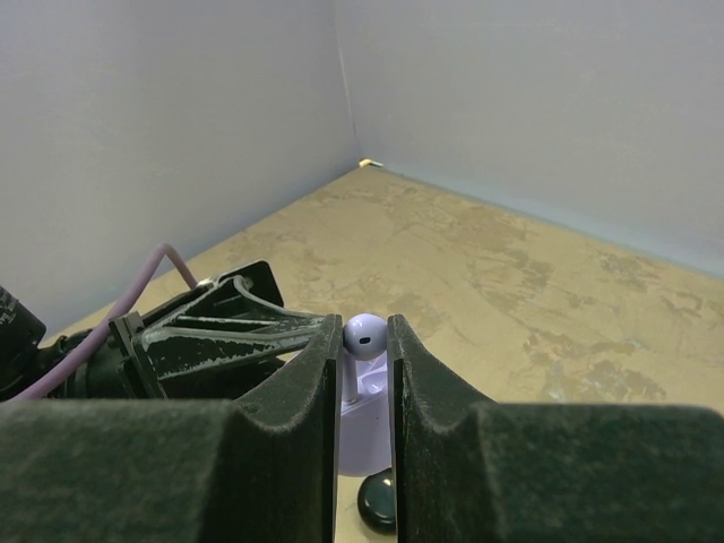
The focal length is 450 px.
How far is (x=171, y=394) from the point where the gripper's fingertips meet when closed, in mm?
99

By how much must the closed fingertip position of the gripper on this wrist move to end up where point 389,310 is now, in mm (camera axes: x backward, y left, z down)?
(-372, -25, 23)

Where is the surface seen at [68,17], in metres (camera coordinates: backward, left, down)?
(-0.518, 0.355, -0.306)

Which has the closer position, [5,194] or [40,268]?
[5,194]

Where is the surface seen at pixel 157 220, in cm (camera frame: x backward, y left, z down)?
(-67.3, 32.3, -8.7)

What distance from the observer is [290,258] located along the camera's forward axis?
2.109 feet

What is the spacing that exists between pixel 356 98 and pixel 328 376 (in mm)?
805

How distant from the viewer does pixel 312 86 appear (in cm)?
77.3

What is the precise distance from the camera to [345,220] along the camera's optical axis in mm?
701

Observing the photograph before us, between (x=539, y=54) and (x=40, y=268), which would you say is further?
(x=40, y=268)

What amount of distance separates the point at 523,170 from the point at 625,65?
18.8 centimetres

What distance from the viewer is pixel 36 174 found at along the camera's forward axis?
1.809ft

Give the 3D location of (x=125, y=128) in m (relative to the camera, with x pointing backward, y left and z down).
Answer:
(-0.599, 0.333, -0.203)

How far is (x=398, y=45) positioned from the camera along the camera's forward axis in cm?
68.4

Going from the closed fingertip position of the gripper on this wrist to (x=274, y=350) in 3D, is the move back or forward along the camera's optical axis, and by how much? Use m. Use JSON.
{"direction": "forward", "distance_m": 0.031}

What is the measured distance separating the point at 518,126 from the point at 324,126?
366 millimetres

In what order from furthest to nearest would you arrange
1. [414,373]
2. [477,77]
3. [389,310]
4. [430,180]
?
[430,180], [477,77], [389,310], [414,373]

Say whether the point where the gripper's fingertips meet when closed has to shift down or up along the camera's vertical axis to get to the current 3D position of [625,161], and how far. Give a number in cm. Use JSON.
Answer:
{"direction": "up", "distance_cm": 15.3}

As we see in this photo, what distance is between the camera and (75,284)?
2.056ft

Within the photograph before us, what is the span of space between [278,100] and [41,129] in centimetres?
34.1

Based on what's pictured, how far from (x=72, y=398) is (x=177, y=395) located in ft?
0.224

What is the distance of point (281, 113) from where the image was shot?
750 mm

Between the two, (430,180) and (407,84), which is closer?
(407,84)

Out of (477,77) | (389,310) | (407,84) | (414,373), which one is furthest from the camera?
(407,84)

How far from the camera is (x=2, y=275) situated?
1.852 ft

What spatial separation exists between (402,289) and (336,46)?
1.598ft

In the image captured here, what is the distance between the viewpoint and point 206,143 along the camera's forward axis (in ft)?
2.238
